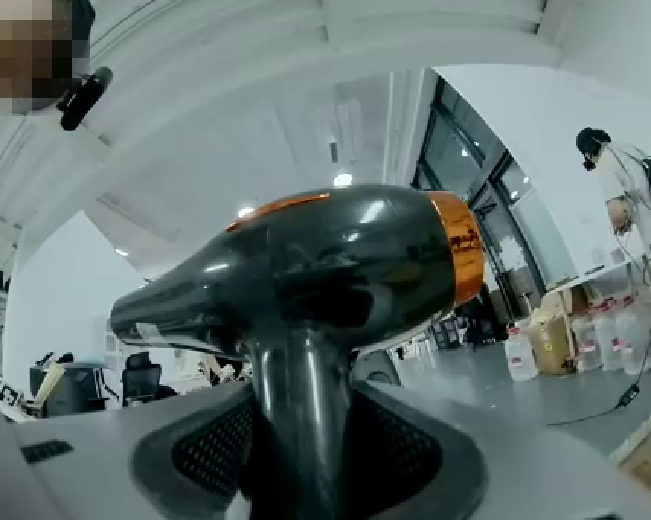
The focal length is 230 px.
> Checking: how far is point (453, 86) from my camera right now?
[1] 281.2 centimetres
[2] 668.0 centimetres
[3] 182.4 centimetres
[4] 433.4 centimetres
[1] 281.2 centimetres
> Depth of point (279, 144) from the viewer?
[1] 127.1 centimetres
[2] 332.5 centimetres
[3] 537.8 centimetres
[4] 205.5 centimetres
[3] 537.8 centimetres
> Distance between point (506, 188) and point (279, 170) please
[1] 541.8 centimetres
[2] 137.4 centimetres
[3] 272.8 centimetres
[1] 541.8 centimetres
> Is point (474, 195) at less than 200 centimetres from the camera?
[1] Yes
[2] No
[2] No
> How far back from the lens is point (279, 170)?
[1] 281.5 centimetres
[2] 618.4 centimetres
[2] 618.4 centimetres
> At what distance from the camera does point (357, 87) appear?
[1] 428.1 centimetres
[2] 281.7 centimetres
[1] 428.1 centimetres
